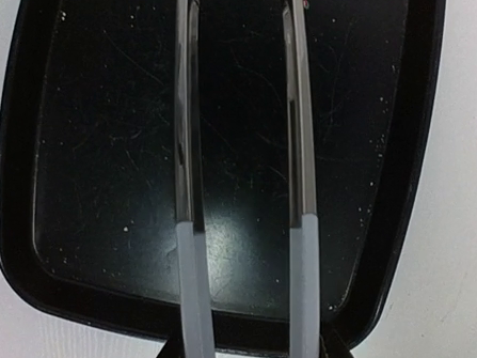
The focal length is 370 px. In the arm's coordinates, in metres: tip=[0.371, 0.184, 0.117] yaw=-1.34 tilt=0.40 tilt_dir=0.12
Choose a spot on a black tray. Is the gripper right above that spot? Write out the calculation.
Black tray: at (94, 129)
Going straight down, the gripper lands at: (245, 227)
Error right in the image ≈ -0.089 m
Error up in the image ≈ 0.059 m
Image right, in the arm's axes = (cos(yaw), sin(yaw)) = (cos(-1.34), sin(-1.34)) = (0.229, -0.973)
Image up, in the arm's axes = (-sin(yaw), cos(yaw)) = (0.973, 0.229)
Move = error right × image right + error up × image up = -0.089 × (0.229, -0.973) + 0.059 × (0.973, 0.229) = (0.037, 0.100) m
Goal = tip + move = (0.371, 0.184) + (0.037, 0.100) = (0.408, 0.284) m
Length of the move = √(0.037² + 0.100²) = 0.107 m
Lined up (within 0.02 m)? 0.107 ≥ 0.02, so no
